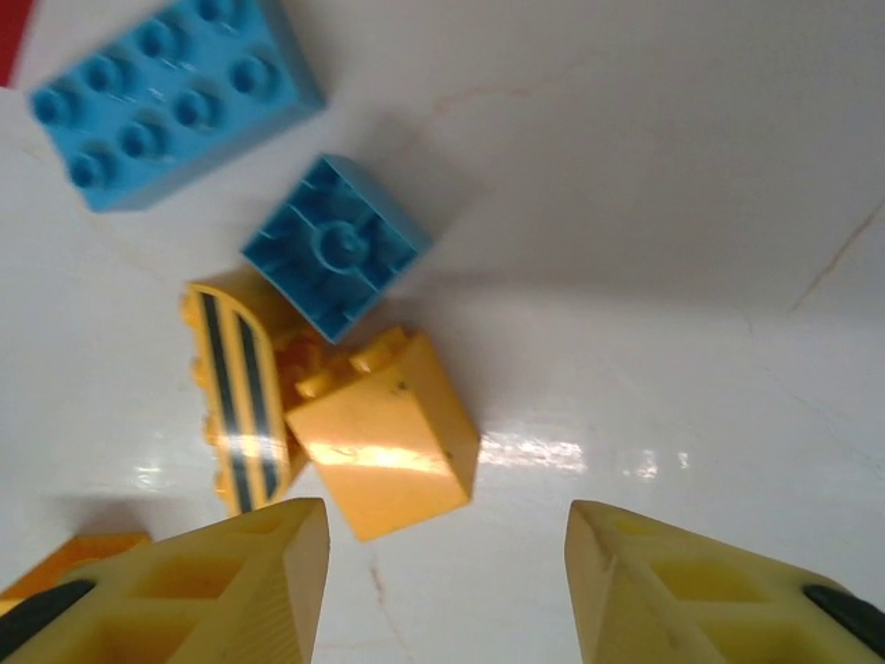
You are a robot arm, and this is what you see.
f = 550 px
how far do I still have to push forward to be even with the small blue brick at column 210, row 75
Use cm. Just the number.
6.6
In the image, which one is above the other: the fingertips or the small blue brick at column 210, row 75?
the small blue brick at column 210, row 75
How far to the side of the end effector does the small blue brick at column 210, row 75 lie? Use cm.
5.4 left
